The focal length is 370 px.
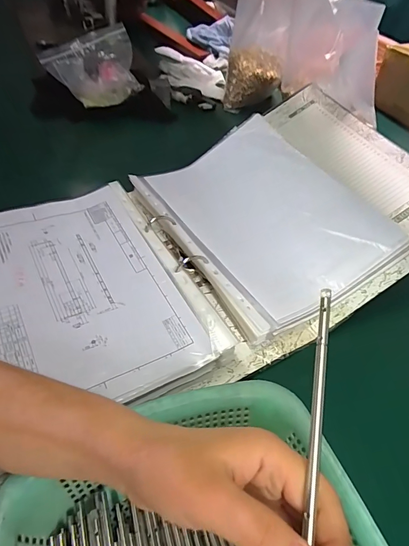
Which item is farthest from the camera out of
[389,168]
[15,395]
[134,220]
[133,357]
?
[389,168]

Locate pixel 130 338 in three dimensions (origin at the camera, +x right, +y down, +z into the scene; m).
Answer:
(-0.072, 0.065, 0.364)

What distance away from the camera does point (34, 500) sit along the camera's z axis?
0.768 ft

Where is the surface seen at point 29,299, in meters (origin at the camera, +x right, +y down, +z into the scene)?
(-0.182, 0.029, 0.391)

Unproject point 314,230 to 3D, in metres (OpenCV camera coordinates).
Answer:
(0.143, -0.053, 0.483)

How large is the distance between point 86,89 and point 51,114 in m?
0.131

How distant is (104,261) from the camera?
0.440m

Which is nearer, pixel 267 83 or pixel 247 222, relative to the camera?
pixel 247 222

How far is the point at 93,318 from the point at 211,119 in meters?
0.599

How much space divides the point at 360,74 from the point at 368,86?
29 mm

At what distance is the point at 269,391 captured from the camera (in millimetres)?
271

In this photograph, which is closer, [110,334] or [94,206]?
[110,334]

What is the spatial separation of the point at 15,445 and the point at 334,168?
0.511 m

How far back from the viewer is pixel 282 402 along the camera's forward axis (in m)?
0.266

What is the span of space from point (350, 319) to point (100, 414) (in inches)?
12.23

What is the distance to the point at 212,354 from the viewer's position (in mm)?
351

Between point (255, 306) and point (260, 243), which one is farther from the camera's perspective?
point (260, 243)

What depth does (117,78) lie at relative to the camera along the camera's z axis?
71.9 cm

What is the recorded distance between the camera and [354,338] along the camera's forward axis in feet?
1.331

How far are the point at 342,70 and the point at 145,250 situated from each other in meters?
0.405

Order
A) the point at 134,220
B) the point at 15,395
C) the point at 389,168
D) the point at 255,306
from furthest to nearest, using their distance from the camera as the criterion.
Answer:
the point at 389,168
the point at 134,220
the point at 255,306
the point at 15,395

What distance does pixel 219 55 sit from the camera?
1.002 m

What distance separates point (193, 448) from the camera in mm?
170
